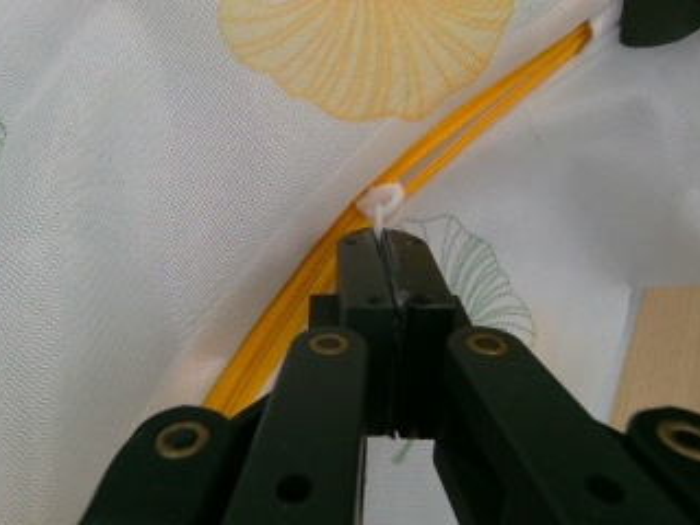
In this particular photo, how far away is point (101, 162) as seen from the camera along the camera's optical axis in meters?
0.116

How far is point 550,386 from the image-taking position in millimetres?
63

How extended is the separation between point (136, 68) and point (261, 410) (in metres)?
0.103

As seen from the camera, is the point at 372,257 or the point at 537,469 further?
the point at 372,257

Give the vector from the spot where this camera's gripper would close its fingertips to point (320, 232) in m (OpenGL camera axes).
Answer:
(-0.013, 0.010, -0.012)

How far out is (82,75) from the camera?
0.120 metres

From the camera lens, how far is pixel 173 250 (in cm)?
11.7

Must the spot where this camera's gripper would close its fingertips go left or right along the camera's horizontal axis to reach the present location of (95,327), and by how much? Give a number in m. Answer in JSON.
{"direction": "left", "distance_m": 0.064}

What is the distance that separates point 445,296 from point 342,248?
0.028m

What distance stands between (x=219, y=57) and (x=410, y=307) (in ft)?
0.320

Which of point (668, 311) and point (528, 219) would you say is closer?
point (528, 219)

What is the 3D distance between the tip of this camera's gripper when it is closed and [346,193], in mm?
25

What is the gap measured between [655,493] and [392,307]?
4.4cm

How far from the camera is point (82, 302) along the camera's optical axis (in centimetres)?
10.7

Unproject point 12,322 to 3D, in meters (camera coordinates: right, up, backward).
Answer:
(-0.075, -0.013, -0.101)

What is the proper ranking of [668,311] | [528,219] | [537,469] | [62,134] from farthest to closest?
[668,311], [528,219], [62,134], [537,469]

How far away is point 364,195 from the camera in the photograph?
0.421 feet

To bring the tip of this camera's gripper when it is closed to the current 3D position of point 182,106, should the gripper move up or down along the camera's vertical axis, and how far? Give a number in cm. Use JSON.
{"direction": "up", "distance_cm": 4.4}

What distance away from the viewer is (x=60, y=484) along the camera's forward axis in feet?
0.321

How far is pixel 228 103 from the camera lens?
0.428 ft

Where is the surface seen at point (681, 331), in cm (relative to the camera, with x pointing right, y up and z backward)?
(14.0, -2.9, -20.5)

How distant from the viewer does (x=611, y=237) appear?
0.176m

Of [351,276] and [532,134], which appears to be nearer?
[351,276]

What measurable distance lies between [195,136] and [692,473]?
4.77 inches

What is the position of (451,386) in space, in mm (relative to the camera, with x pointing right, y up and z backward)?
(15, -18, -71)

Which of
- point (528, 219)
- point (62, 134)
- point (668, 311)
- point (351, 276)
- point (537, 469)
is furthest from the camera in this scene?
point (668, 311)

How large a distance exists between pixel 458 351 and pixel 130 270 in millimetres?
82
